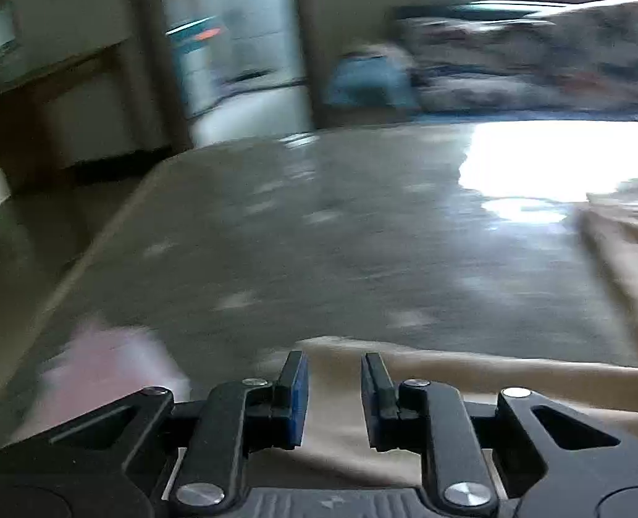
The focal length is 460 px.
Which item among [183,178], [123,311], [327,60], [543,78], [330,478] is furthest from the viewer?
[327,60]

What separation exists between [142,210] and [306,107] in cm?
175.7

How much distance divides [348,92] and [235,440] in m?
1.28

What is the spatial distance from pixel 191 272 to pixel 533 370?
0.28 metres

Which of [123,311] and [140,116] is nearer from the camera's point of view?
[123,311]

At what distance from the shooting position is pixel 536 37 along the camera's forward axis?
1.51 m

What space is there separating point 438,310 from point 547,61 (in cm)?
167.3

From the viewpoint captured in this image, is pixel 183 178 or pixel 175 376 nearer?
pixel 175 376

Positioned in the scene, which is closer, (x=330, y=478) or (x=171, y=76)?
(x=330, y=478)

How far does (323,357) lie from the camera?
273 mm

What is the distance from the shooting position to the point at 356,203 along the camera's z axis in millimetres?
437

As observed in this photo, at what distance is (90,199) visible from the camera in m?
2.30

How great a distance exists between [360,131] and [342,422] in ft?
1.48

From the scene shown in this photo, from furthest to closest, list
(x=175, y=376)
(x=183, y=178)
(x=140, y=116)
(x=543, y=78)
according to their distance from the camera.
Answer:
1. (x=140, y=116)
2. (x=543, y=78)
3. (x=183, y=178)
4. (x=175, y=376)

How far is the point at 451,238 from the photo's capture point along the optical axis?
370mm

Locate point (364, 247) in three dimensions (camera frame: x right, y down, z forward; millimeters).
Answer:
(37, -10, 377)

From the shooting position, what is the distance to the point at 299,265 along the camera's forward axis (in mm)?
369

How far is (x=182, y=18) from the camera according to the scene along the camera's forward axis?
358.7 cm

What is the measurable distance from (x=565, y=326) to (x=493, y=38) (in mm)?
1652

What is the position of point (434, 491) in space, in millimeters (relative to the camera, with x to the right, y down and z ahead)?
(17, 36, 62)

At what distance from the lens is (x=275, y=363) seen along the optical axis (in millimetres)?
285

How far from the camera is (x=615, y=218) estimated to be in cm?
33.7

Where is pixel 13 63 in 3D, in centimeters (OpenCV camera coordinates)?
(-157.8, -99.6, 182.0)
